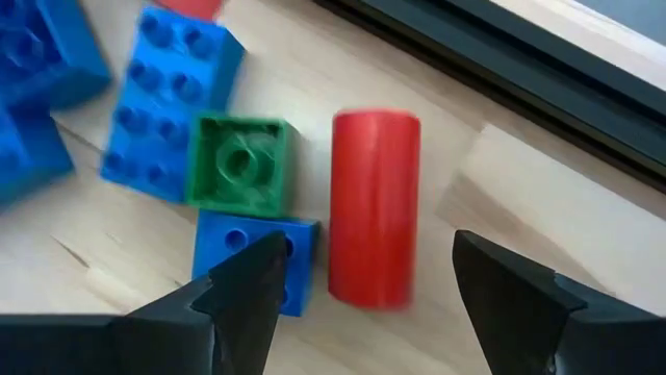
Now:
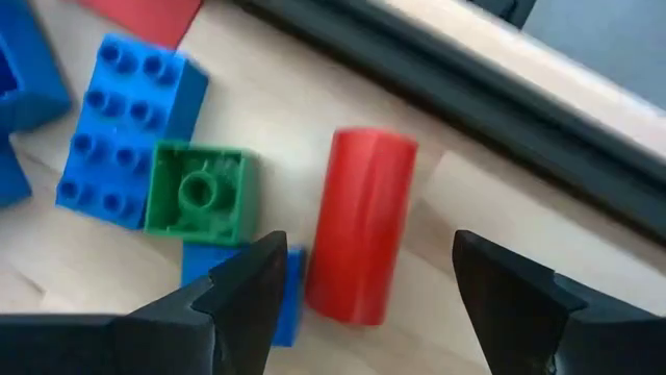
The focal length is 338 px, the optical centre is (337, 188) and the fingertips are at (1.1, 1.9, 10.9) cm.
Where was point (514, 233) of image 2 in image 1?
[559, 208]
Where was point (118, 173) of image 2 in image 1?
[160, 146]
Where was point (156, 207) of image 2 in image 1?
[198, 180]
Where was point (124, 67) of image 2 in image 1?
[164, 40]
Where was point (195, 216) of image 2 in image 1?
[235, 188]
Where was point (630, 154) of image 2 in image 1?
out of view
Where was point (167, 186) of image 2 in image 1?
[204, 159]
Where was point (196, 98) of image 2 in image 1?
[231, 68]
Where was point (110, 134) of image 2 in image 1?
[152, 108]
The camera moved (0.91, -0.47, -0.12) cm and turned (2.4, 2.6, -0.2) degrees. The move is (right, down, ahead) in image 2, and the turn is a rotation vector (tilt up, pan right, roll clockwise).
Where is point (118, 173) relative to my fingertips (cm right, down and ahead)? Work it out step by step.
Same point in image 1: (160, 146)
Lens distortion: small
With the camera's turn undone = (160, 146) rotated by (-2.4, -2.6, 0.2) degrees = (141, 159)
Parallax in x = 141 - 118 = 23 px
Pixels from centre = 141 - 337 = -196 px
Depth = (focal length * move right - pixels from centre * move ahead) / parallax = (338 * 0.91 - (-196) * (-0.12)) / 23 = (307.58 - 23.52) / 23 = 284.06 / 23 = 12.4 cm
Right of the camera = (x - centre x) * depth / focal length = (118 - 337) * 12.4 / 338 = -8.0 cm
Down from the camera = (y - centre y) * depth / focal length = (173 - 188) * 12.4 / 338 = -0.6 cm
Offset = (right, down, depth) - fingertips = (-8.0, -0.6, 12.4) - (1.1, 1.9, 10.9) = (-9.1, -2.5, 1.5) cm
Between the fingers? no
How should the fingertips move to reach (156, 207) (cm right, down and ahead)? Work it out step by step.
Same point in image 1: (198, 180)
Lens distortion: small
With the camera's turn undone = (198, 180) rotated by (-2.4, -2.6, 0.2) degrees = (180, 194)
Parallax in x = 180 - 156 = 24 px
Pixels from centre = 180 - 337 = -157 px
Depth = (focal length * move right - pixels from centre * move ahead) / parallax = (338 * 0.91 - (-157) * (-0.12)) / 24 = (307.58 - 18.84) / 24 = 288.74 / 24 = 12.0 cm
Right of the camera = (x - centre x) * depth / focal length = (156 - 337) * 12.0 / 338 = -6.4 cm
Down from the camera = (y - centre y) * depth / focal length = (207 - 188) * 12.0 / 338 = 0.7 cm
Offset = (right, down, depth) - fingertips = (-6.4, 0.7, 12.0) - (1.1, 1.9, 10.9) = (-7.5, -1.2, 1.1) cm
Between the fingers? no
